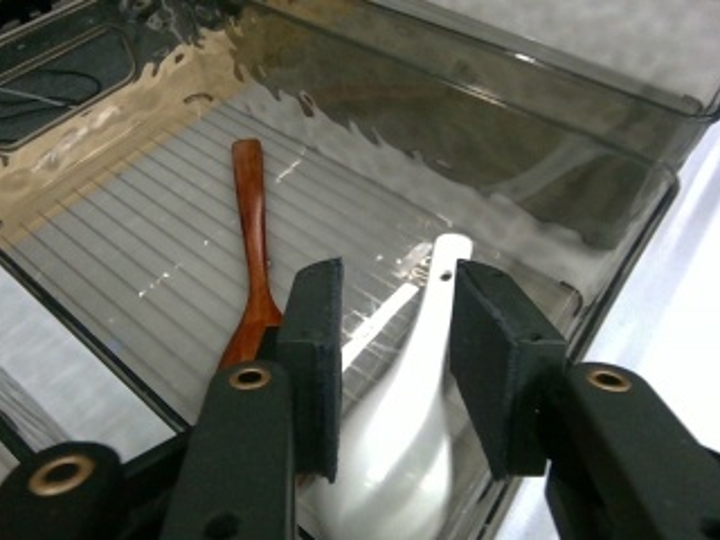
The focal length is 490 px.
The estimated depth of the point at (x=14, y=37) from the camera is 21.1cm.
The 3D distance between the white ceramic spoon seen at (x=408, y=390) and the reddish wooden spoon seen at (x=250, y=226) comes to 11.2cm.
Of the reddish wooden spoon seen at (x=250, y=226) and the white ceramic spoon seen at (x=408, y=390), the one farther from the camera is the reddish wooden spoon.
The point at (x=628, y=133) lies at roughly 18.7cm from the camera.
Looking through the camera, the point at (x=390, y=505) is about 15.1cm away.
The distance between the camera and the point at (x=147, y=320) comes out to 21.1cm.
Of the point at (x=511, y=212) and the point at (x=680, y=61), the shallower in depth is the point at (x=511, y=212).
